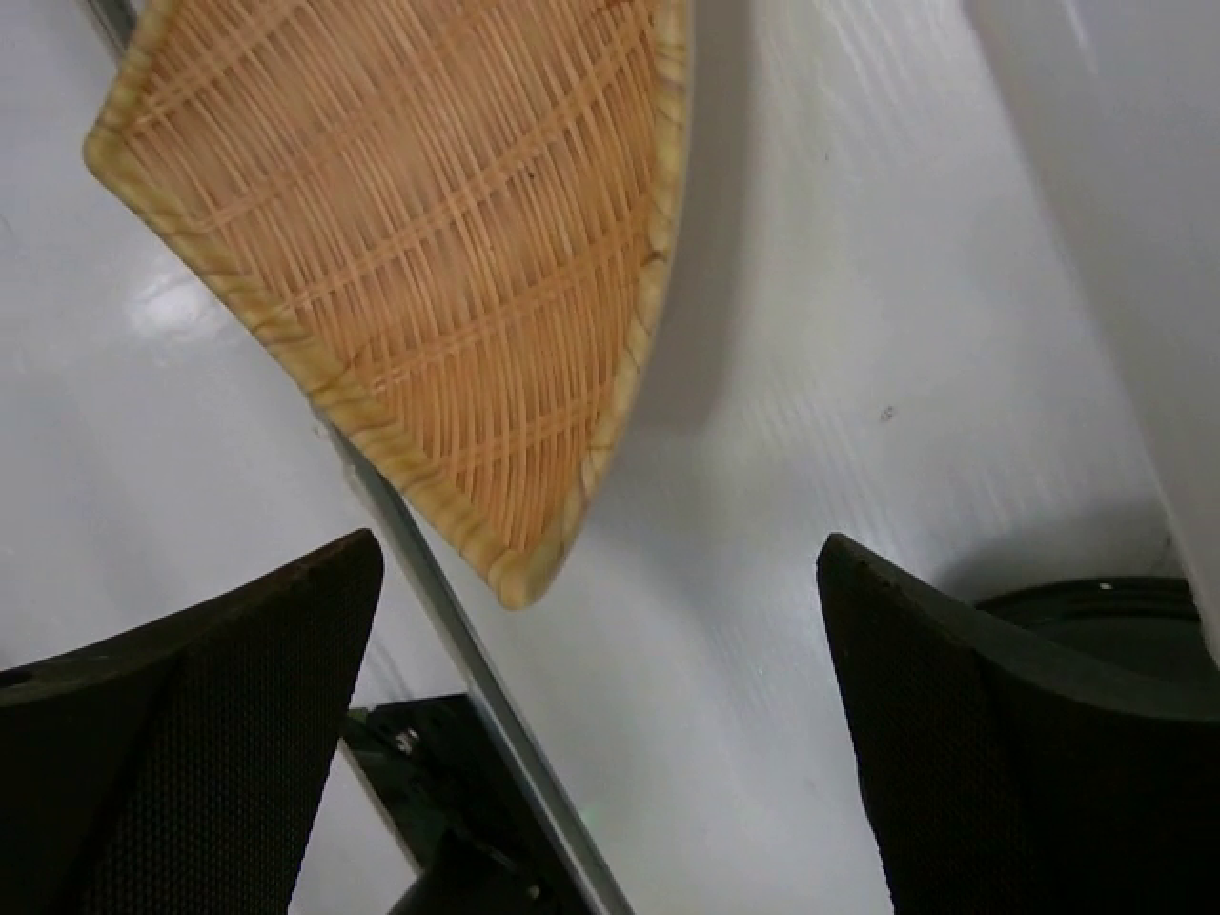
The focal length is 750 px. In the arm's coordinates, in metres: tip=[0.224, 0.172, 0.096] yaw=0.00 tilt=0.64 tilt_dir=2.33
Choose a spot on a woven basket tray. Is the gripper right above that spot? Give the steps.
Woven basket tray: at (426, 191)
Going straight down, the gripper lands at: (745, 409)
Error right in the image ≈ -0.108 m
Error up in the image ≈ 0.058 m
Image right, in the arm's axes = (cos(yaw), sin(yaw)) = (cos(0.00), sin(0.00)) = (1.000, 0.000)
Image up, in the arm's axes = (-sin(yaw), cos(yaw)) = (0.000, 1.000)
Move = error right × image right + error up × image up = -0.108 × (1.000, 0.000) + 0.058 × (0.000, 1.000) = (-0.108, 0.058) m
Goal = tip + move = (0.224, 0.172) + (-0.108, 0.058) = (0.116, 0.230) m
Length of the move = √((-0.108)² + 0.058²) = 0.123 m
Lined up (within 0.02 m)? 0.123 ≥ 0.02, so no
